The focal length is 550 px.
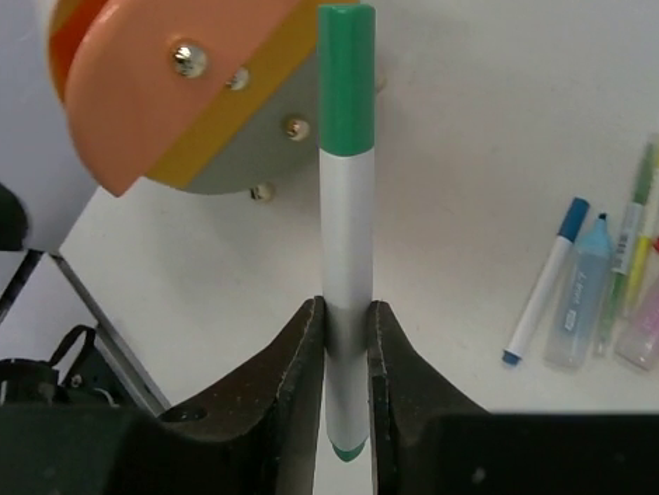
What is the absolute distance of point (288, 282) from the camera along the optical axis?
19.88 inches

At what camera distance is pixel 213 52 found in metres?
0.340

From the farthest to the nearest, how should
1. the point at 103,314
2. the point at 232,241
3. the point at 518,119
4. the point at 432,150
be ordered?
the point at 103,314 → the point at 232,241 → the point at 432,150 → the point at 518,119

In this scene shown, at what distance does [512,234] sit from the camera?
393 mm

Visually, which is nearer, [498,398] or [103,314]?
[498,398]

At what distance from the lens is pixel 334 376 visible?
0.487ft

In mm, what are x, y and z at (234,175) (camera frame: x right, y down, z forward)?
(-84, -64, 502)

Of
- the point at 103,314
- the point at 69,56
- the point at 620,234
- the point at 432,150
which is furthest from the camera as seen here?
the point at 103,314

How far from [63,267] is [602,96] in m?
0.666

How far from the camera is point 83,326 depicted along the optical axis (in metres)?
0.636

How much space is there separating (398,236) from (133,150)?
210mm

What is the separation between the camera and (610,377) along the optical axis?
12.77 inches

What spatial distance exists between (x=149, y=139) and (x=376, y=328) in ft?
0.940

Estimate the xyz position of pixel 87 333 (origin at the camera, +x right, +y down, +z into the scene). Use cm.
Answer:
(-26.9, 9.6, 63.1)

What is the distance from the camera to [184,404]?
8.1 centimetres

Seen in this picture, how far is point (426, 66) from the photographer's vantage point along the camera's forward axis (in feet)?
1.625

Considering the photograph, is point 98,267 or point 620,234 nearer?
point 620,234

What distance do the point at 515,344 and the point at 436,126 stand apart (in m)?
0.203

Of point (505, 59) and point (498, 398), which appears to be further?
point (505, 59)

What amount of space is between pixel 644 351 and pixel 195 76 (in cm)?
31.5

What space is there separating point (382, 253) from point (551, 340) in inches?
6.23

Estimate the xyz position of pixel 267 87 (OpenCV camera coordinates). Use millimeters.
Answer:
(-50, -130, 452)

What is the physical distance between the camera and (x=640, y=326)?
1.039ft
